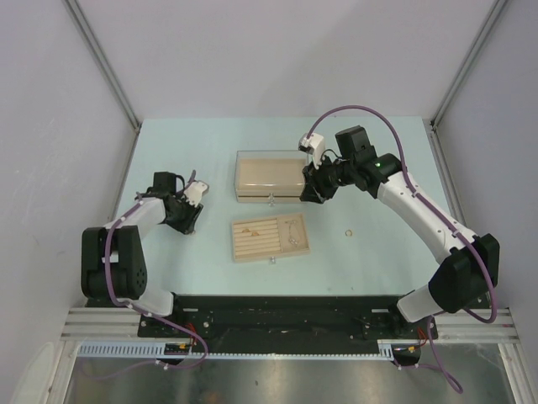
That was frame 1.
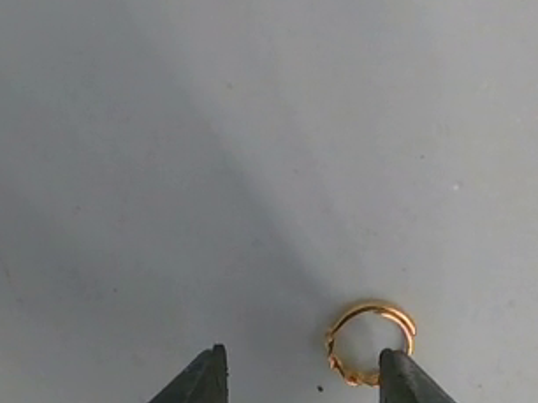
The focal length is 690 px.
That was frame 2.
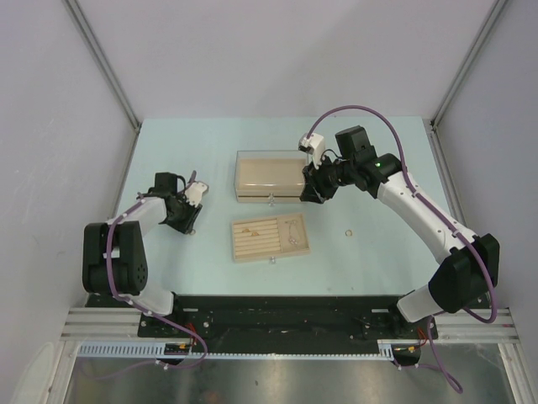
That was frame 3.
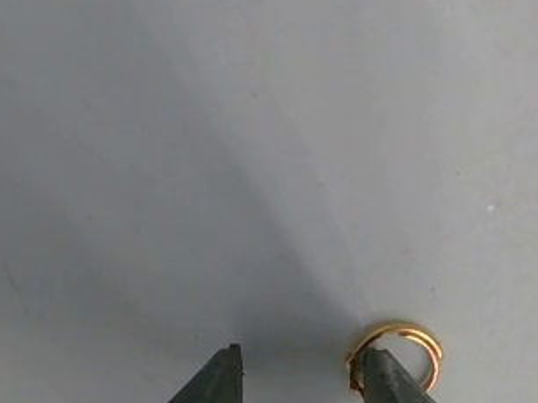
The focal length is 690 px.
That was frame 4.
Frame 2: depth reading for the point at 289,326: 6 inches
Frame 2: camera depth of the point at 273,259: 6 inches
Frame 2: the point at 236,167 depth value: 6 inches
